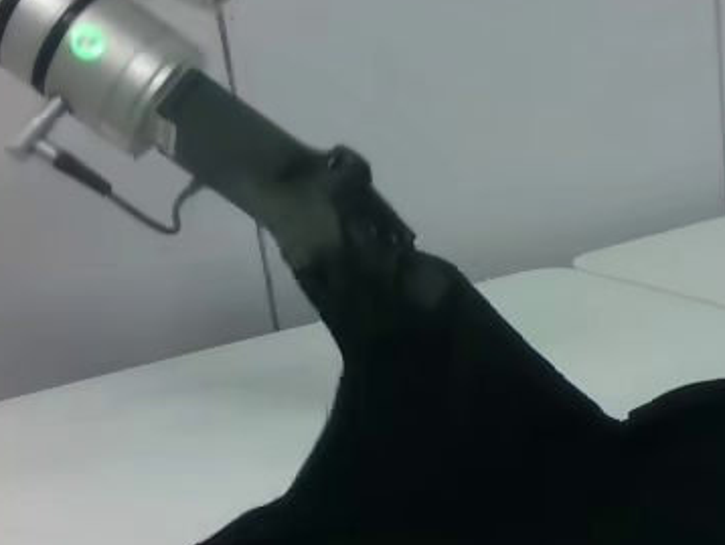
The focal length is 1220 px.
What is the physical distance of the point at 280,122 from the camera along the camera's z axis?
2.843ft

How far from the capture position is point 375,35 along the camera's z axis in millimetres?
875

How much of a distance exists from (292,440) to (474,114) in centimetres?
37.1

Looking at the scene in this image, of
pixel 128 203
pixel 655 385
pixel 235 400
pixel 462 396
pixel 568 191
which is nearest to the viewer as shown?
pixel 462 396

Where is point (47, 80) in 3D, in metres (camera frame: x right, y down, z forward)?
(-0.132, -0.081, 0.544)

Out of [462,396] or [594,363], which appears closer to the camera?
[462,396]

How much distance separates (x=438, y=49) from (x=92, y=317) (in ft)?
1.004

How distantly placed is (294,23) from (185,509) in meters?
0.407

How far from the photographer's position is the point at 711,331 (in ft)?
2.253

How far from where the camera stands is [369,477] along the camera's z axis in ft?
1.627

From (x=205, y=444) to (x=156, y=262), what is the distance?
0.240 m

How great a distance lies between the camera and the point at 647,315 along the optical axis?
0.737 metres

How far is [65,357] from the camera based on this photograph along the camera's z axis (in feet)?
2.752

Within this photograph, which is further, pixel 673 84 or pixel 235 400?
pixel 673 84

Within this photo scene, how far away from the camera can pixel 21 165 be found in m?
0.809

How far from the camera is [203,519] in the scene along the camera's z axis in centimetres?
54.2

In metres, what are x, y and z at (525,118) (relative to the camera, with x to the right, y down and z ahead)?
(0.122, -0.116, 0.922)

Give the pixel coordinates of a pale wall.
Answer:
(620, 41)
